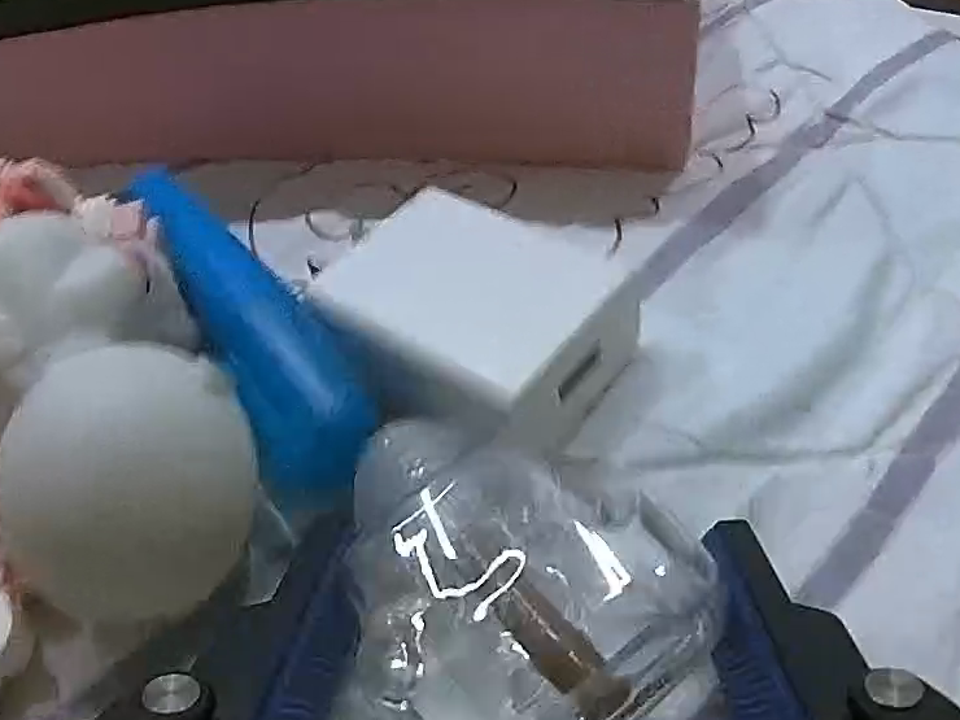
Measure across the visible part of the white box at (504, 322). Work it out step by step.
Real size ≈ 5.7 cm
Endpoints: (325, 269), (631, 360)
Size in the image = √((631 - 325)² + (360 - 269)²) = 319 px
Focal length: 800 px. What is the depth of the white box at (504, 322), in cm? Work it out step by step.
Depth = focal length · real size / size in the image = 800 · 5.7 / 319 = 14.3 cm
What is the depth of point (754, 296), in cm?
15.8
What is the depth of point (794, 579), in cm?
11.5
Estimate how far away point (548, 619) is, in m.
0.10
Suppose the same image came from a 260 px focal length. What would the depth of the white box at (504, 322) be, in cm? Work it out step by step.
Depth = focal length · real size / size in the image = 260 · 5.7 / 319 = 4.6 cm
